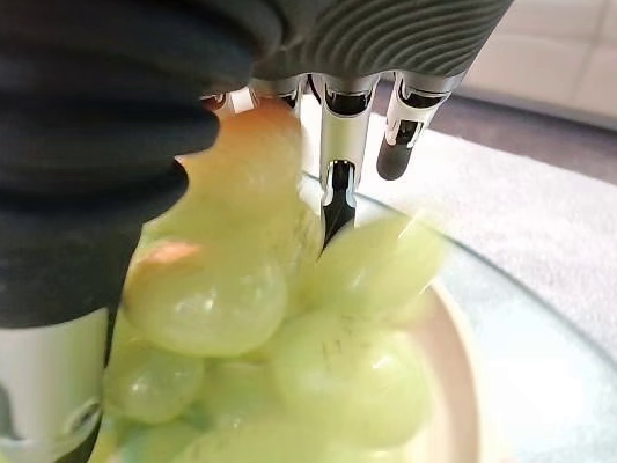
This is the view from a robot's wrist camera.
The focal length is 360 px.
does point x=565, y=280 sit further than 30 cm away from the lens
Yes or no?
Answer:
Yes.
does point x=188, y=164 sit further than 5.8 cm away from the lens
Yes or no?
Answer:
Yes.
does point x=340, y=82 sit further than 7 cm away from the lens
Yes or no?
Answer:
Yes.
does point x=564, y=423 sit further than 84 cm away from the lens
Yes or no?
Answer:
No.
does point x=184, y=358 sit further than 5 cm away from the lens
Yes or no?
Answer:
Yes.
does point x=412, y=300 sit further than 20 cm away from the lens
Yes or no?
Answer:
No.
